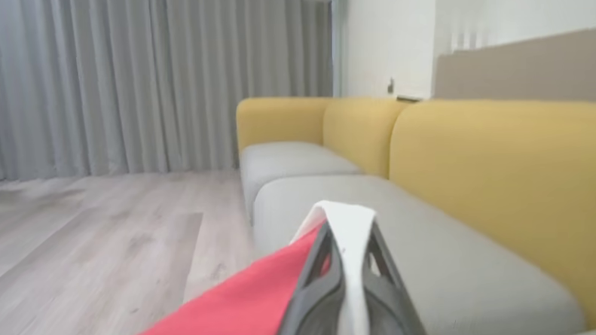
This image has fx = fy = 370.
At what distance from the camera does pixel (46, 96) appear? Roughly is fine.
It's 3.3 metres away.
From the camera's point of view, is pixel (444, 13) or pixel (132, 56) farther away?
Pixel (132, 56) is further away.
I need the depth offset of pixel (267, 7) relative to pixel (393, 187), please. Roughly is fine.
Looks like 2.1 metres.
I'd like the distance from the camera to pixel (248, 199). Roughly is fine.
The depth is 1.8 metres.
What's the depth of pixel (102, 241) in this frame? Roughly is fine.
Roughly 1.9 metres.
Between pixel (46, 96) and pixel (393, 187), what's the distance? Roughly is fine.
Estimated: 3.1 metres.
